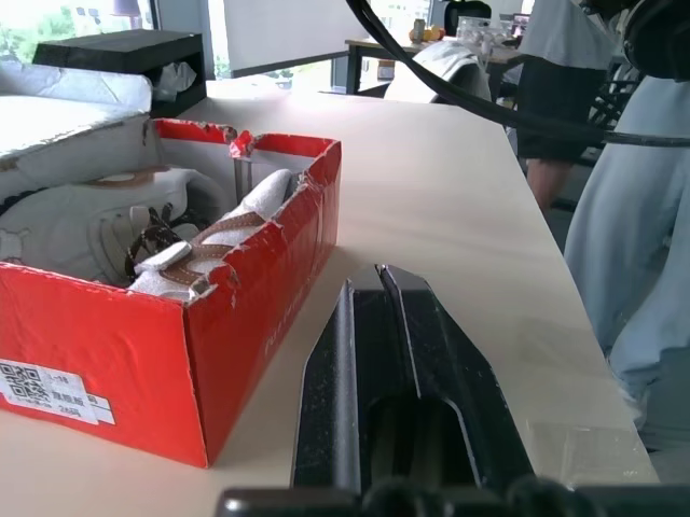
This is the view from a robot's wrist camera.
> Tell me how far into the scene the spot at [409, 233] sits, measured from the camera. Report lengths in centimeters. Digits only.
36.3
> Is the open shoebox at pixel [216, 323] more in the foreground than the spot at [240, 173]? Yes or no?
yes
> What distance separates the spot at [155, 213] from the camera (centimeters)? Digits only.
25.1
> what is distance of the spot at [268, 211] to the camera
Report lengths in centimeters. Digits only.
22.2
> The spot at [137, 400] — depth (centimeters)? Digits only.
15.6
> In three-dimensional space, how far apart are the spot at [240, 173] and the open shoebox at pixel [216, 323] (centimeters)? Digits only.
18.1
